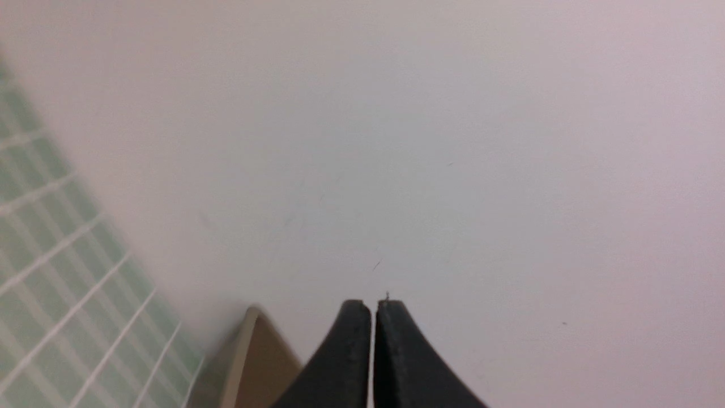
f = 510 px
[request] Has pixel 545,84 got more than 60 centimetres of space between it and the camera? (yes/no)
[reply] no
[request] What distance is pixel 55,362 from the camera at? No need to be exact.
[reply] 34 centimetres
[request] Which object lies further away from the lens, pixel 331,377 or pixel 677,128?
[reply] pixel 677,128
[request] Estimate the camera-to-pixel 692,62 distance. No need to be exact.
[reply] 41 centimetres
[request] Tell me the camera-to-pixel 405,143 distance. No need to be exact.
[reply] 43 centimetres
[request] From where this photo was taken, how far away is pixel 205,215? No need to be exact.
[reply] 45 centimetres
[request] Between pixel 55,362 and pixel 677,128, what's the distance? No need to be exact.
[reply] 50 centimetres
